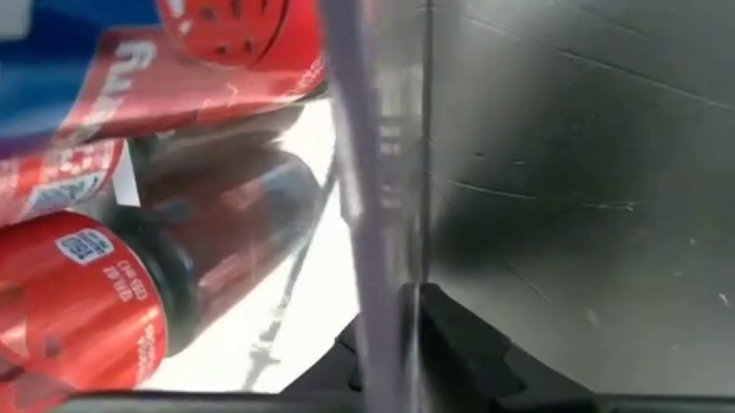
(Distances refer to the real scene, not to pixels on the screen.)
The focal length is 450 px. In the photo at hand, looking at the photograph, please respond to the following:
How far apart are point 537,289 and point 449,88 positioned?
2.06 inches

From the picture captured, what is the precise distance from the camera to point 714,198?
89 millimetres

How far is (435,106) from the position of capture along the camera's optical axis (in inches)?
4.06

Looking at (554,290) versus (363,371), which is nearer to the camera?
(363,371)

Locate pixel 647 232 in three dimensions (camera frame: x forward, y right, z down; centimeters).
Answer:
(9.6, 6.0, 0.6)

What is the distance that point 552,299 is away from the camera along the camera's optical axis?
0.356 feet

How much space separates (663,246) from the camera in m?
0.10

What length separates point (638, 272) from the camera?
99mm

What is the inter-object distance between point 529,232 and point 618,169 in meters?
0.02

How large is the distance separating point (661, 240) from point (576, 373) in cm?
4.1

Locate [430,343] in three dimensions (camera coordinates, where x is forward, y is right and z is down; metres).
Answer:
(0.080, 0.011, 0.024)

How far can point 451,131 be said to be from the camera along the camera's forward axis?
104 mm

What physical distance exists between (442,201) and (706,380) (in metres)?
0.07

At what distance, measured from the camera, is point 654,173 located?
0.09m

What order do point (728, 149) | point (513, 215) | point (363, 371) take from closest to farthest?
1. point (363, 371)
2. point (728, 149)
3. point (513, 215)

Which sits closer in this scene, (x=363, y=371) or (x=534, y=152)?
(x=363, y=371)

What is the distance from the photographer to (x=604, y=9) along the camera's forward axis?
8.5cm

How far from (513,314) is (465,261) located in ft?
0.06

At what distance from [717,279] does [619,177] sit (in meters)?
0.03

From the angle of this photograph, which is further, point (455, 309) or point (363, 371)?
point (455, 309)

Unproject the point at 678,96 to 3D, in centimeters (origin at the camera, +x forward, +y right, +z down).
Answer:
(8.6, 5.9, -2.1)

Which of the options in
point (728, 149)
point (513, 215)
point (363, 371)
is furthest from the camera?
point (513, 215)

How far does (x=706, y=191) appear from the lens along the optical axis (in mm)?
89
